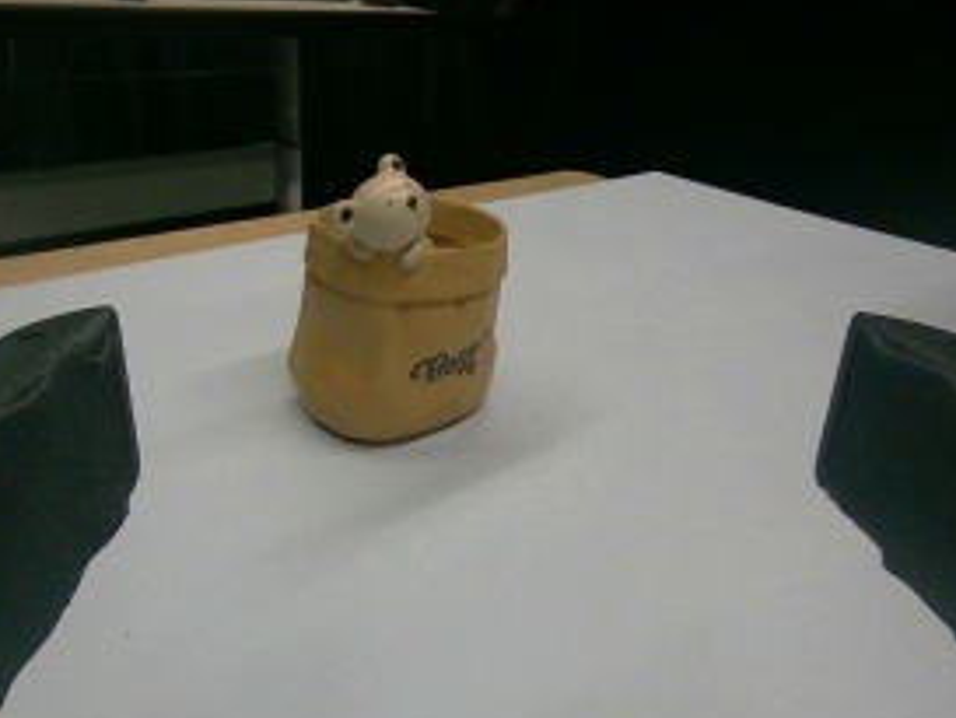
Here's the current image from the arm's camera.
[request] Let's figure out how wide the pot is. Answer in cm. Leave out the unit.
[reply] 7.5
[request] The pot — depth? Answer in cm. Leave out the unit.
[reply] 27.2
